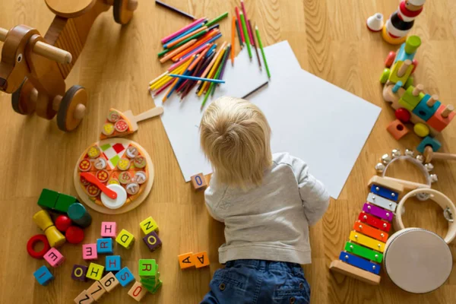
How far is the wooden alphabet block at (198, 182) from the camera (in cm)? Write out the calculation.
Endpoints: (191, 184), (206, 179)
Actual span ≈ 4.4 cm
Span in pixels = √((206 − 191)² + (184 − 179)²) = 16 px
Focal length ≈ 440 px
Distance = focal length × actual span ÷ span in pixels = 440 × 4.4 ÷ 16 = 121.0 cm
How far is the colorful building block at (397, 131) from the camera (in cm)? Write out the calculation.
Endpoints: (390, 122), (403, 136)
Actual span ≈ 5.5 cm
Span in pixels = √((403 − 390)² + (136 − 122)²) = 19 px
Distance = focal length × actual span ÷ span in pixels = 440 × 5.5 ÷ 19 = 127.4 cm
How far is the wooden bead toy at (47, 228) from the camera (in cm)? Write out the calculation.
Endpoints: (37, 211), (60, 245)
Actual span ≈ 10.6 cm
Span in pixels = √((60 − 37)² + (245 − 211)²) = 41 px
Distance = focal length × actual span ÷ span in pixels = 440 × 10.6 ÷ 41 = 113.8 cm
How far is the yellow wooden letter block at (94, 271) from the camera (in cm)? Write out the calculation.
Endpoints: (97, 263), (92, 279)
Actual span ≈ 4.2 cm
Span in pixels = √((97 − 92)² + (279 − 263)²) = 17 px
Distance = focal length × actual span ÷ span in pixels = 440 × 4.2 ÷ 17 = 108.7 cm
